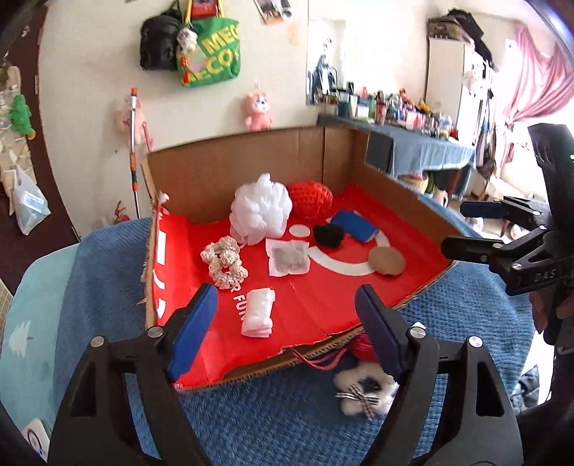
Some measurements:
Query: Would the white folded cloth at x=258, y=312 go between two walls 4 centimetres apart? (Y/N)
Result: Y.
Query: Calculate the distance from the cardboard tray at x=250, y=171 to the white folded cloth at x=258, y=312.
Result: 21.6 centimetres.
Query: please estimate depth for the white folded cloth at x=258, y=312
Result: 20.2 centimetres.
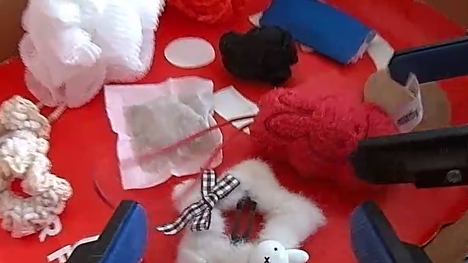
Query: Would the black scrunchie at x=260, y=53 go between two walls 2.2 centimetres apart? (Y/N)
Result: N.
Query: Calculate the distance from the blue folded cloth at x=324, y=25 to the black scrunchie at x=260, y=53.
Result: 6.3 centimetres.
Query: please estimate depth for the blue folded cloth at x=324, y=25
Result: 24.3 centimetres.
